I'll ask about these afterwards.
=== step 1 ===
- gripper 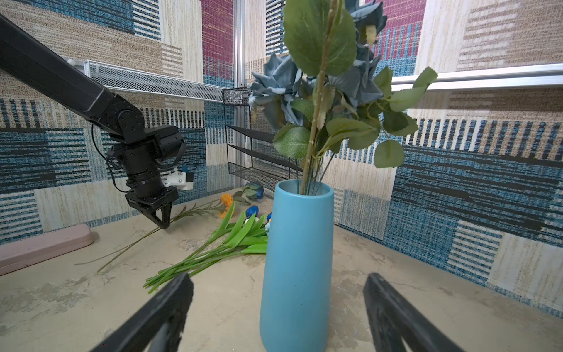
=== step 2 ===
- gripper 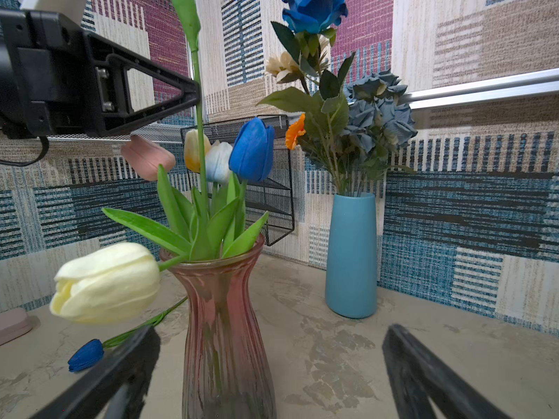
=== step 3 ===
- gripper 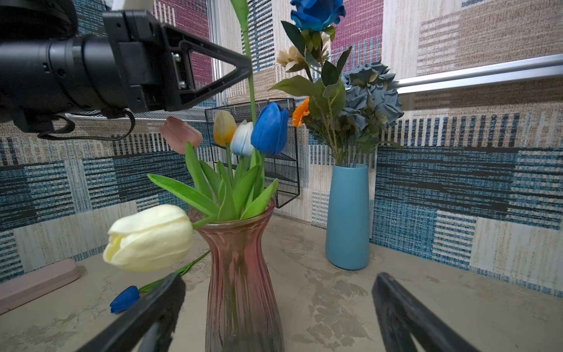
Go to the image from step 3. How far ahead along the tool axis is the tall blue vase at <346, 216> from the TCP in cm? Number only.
27.4
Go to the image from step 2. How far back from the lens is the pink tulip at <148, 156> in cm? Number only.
22.5
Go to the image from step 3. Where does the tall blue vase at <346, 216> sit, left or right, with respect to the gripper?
right
